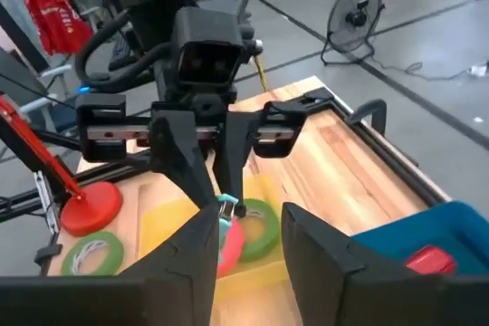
side offset from the jaws to the yellow tray at (256, 274): right by 36 mm
depth reading for the yellow tray at (256, 274): 435 mm
Cam-frame fingertip up/down to face the yellow tray at (256, 274): down
